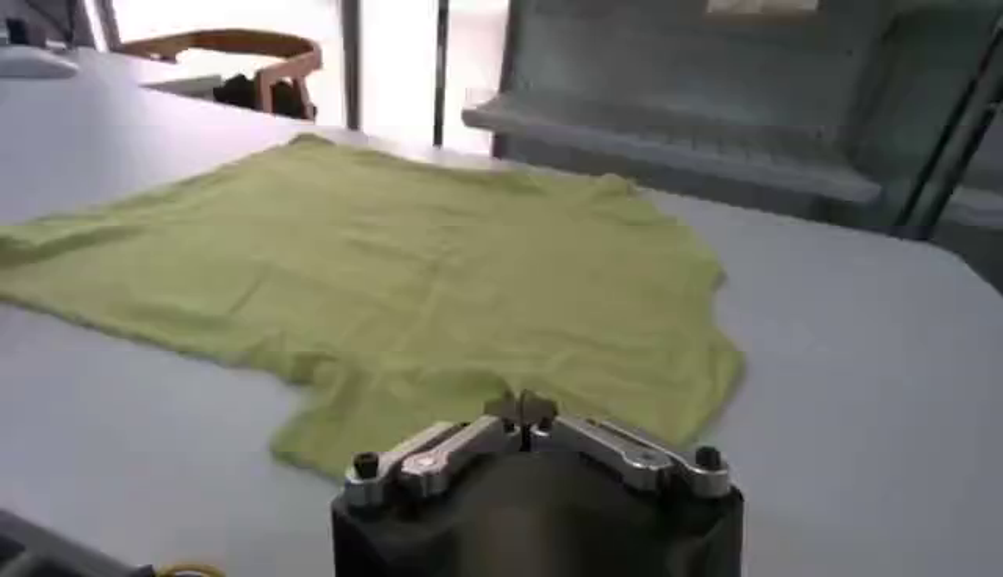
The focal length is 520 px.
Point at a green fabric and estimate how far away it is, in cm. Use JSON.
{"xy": [423, 287], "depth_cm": 38.3}
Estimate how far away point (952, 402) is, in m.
0.33
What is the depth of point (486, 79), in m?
1.72
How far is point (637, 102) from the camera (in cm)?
142.1
